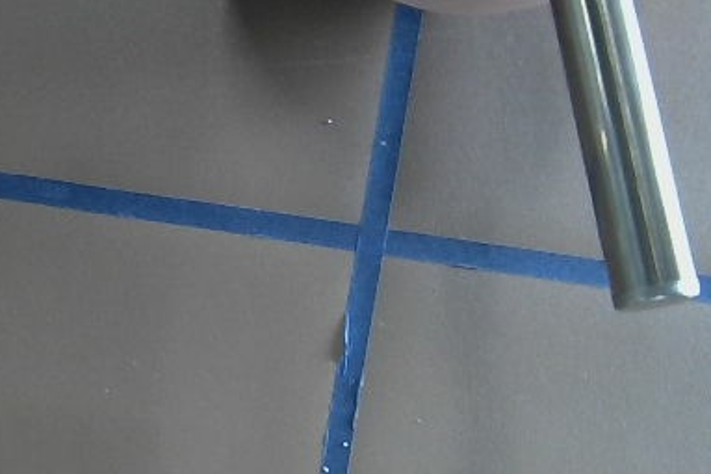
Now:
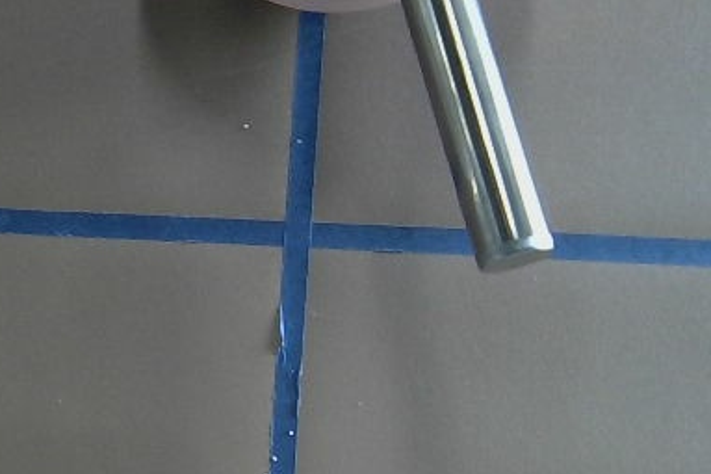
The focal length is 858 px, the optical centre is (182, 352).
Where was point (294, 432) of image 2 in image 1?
[348, 443]
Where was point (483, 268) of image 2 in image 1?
[619, 308]
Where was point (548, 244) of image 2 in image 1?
[695, 290]
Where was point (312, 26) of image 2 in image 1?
[408, 23]
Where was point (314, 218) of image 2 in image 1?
[391, 225]
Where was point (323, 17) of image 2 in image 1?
[421, 15]
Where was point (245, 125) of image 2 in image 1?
[328, 120]
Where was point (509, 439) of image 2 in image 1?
[566, 470]
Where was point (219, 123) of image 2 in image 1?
[301, 115]
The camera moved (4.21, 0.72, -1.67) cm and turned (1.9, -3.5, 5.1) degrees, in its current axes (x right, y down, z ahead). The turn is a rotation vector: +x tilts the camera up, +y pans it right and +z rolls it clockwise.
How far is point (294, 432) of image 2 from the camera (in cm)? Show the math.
In image 1: (348, 443)
Lens distortion: small
Without the rotation = (348, 443) rotated by (-1.9, 3.5, -5.1) degrees = (413, 456)
Disparity in x = 413 − 294 = 119 px
Pixels from centre = 413 − 182 = 231 px
Depth = (focal length × move right − pixels from centre × move ahead) / disparity = (858 × 4.21 − 231 × (-1.67)) / 119 = (3612.18 − (-385.77)) / 119 = 3997.95 / 119 = 33.6 cm
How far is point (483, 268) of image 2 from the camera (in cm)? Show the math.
In image 1: (619, 308)
Lens distortion: small
Without the rotation = (619, 308) rotated by (-1.9, 3.5, -5.1) degrees = (682, 293)
Disparity in x = 682 − 483 = 199 px
Pixels from centre = 682 − 182 = 500 px
Depth = (focal length × move right − pixels from centre × move ahead) / disparity = (858 × 4.21 − 500 × (-1.67)) / 199 = (3612.18 − (-835)) / 199 = 4447.18 / 199 = 22.3 cm
